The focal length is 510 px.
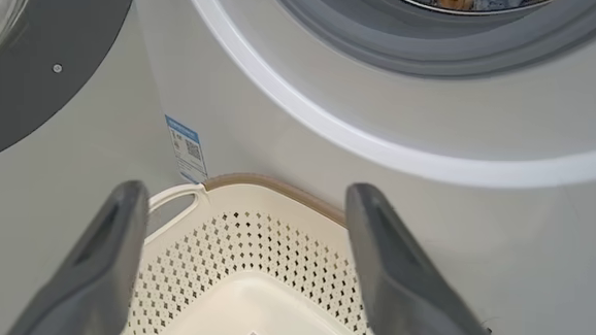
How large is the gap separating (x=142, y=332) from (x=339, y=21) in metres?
0.348

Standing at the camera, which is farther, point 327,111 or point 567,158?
point 327,111

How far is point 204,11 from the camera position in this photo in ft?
1.430

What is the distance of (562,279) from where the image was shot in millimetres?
367

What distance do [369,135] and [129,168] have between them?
43.2 cm

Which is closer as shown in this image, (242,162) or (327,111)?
(327,111)

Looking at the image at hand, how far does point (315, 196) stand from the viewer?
0.489m

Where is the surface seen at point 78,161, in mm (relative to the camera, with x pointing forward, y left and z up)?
(750, 338, 9)

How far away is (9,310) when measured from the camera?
0.550 metres

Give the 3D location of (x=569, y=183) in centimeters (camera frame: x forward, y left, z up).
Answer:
(32.0, -15.6, -0.9)

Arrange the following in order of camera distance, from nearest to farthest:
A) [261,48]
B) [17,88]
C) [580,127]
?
[580,127] → [17,88] → [261,48]

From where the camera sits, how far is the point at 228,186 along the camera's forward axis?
51.0 centimetres

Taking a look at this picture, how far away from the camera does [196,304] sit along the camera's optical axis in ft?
1.807

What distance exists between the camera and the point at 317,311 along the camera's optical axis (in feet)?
1.796

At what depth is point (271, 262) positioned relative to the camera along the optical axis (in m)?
0.570

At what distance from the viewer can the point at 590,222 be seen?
0.328m

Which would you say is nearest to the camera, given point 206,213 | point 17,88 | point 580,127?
point 580,127

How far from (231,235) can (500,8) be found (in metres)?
0.330

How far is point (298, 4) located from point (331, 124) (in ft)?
0.341

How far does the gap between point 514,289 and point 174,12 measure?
0.362 meters

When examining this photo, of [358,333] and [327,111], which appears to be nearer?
[327,111]

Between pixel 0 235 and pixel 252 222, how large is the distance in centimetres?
36.6

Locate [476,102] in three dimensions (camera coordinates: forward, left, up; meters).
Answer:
(0.349, -0.114, 0.043)
